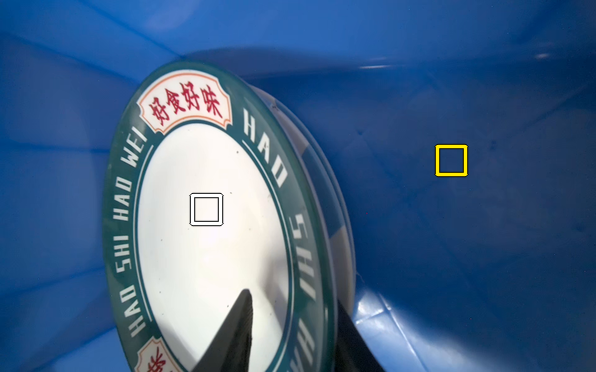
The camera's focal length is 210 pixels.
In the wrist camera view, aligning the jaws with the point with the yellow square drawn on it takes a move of 7cm to the right and 6cm up.
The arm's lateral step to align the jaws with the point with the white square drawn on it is 5cm to the left.
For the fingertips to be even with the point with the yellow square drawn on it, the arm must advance 2cm.
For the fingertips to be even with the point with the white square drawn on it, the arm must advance 5cm.
